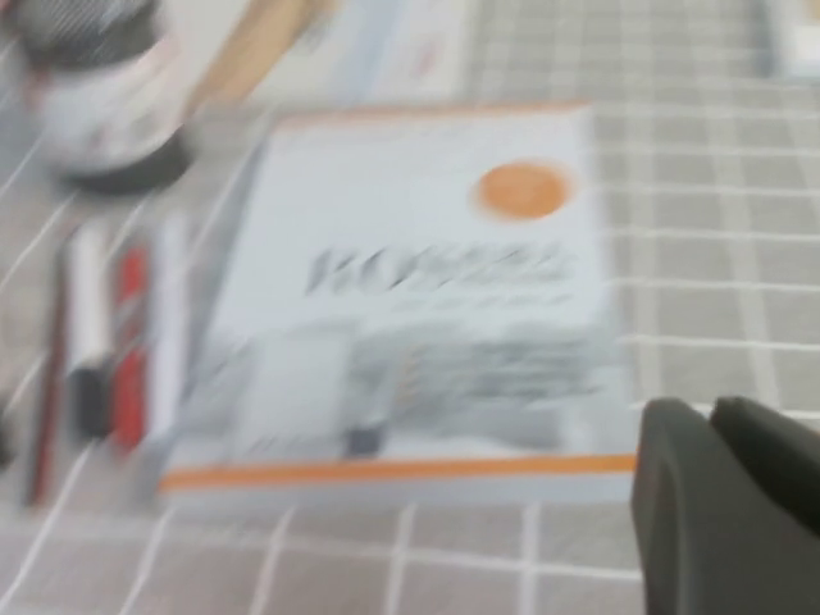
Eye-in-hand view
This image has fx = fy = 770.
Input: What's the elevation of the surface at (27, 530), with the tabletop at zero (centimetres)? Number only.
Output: 0.0
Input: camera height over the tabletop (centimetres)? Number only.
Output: 26.8
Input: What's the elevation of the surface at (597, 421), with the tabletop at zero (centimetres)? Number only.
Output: 1.7
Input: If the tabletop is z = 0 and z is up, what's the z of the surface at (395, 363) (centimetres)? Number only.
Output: 1.7
